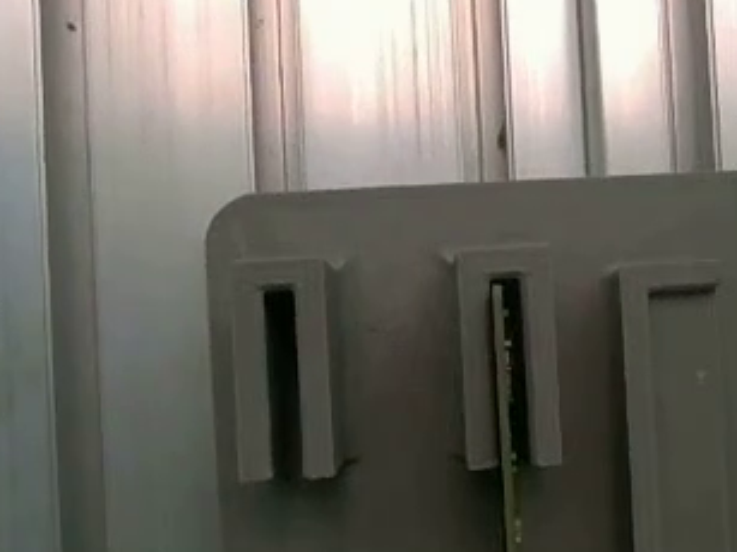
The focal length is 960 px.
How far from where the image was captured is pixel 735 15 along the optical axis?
18.2cm

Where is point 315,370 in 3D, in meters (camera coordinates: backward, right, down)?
(-0.153, -0.008, 0.015)

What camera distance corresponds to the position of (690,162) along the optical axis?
18.1 centimetres

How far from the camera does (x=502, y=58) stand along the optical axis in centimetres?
18.5

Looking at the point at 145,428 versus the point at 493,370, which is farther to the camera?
the point at 145,428

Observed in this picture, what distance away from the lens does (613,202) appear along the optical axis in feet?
0.567

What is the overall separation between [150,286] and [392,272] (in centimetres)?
4.7

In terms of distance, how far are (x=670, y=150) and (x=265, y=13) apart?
83 mm

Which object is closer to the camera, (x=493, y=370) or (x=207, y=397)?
(x=493, y=370)

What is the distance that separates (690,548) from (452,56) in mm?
101

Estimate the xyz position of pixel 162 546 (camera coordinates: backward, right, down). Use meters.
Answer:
(-0.180, -0.039, 0.051)

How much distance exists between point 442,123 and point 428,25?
19 millimetres

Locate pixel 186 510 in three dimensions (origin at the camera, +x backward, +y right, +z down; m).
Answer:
(-0.180, -0.034, 0.044)

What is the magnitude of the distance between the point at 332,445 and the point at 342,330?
0.025m

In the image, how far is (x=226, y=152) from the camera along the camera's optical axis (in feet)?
0.608

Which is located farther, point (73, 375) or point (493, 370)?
point (73, 375)

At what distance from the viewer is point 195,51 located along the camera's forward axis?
18.7 cm

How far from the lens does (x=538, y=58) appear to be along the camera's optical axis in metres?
0.184

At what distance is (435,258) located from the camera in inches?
6.83

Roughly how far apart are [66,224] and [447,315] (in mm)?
76

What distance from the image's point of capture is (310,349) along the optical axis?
153 mm
